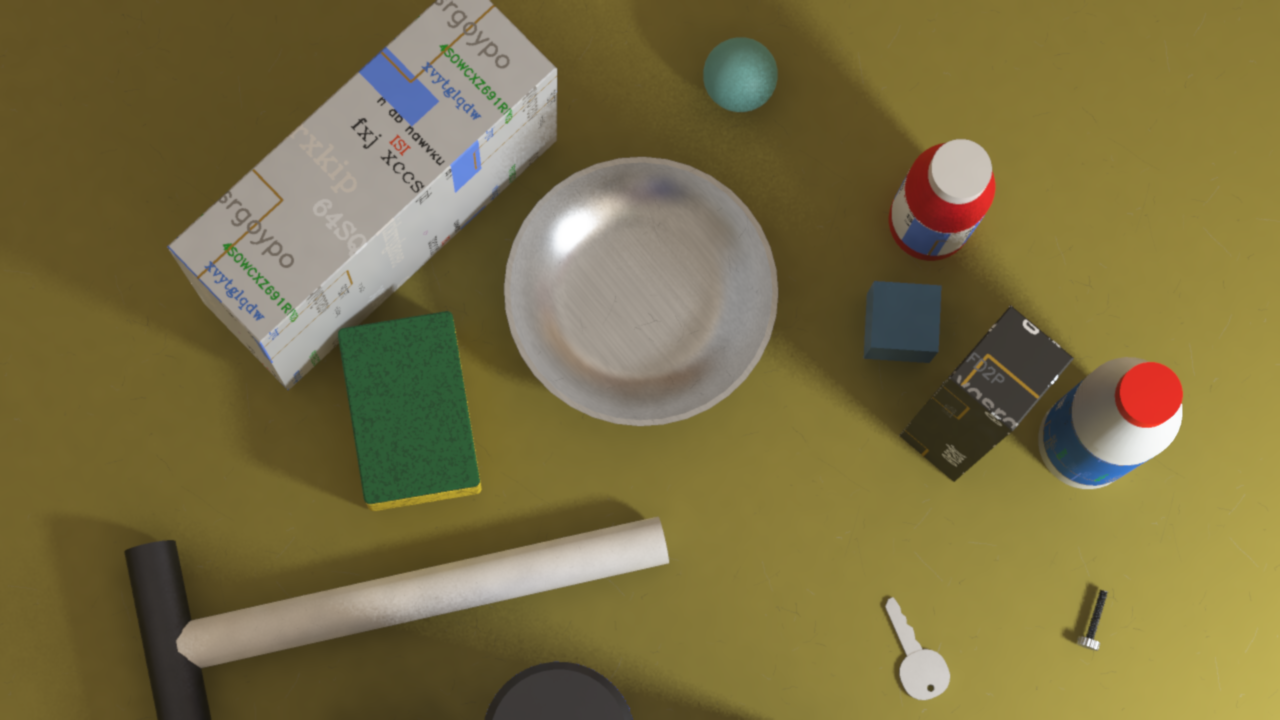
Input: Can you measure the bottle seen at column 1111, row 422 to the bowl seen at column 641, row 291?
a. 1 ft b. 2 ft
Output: a
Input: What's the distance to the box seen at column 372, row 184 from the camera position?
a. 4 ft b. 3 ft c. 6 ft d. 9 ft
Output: a
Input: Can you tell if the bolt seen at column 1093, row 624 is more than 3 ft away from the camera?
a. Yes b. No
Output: a
